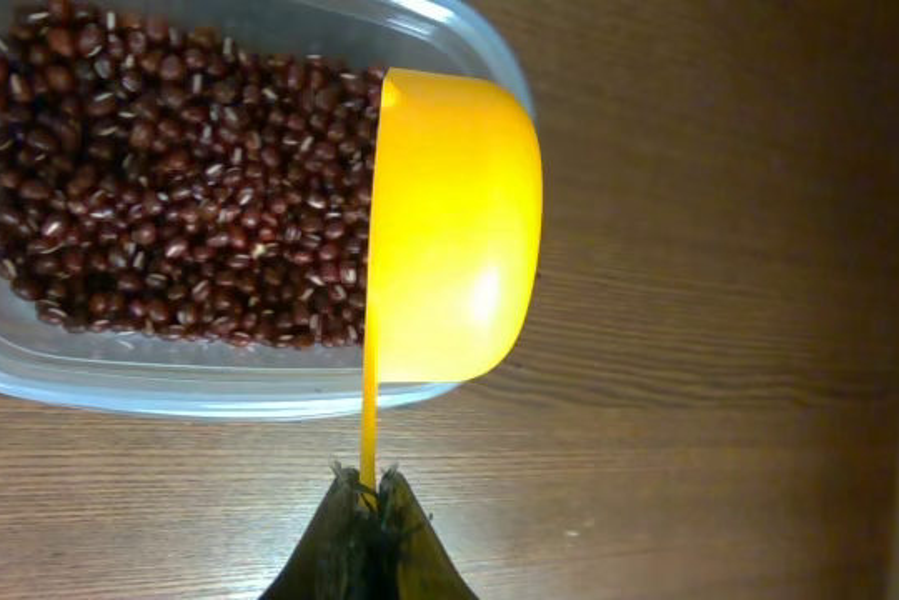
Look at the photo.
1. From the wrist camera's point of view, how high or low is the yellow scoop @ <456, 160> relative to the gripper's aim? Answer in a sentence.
The end-effector-frame vertical offset from the gripper line to the yellow scoop @ <456, 160> comes out to 5.2 cm up.
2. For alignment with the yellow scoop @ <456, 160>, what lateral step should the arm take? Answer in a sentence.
Compared with the fingertips, the yellow scoop @ <456, 160> sits off to the side by 1.6 cm right.
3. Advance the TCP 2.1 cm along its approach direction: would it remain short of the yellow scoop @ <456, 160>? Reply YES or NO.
YES
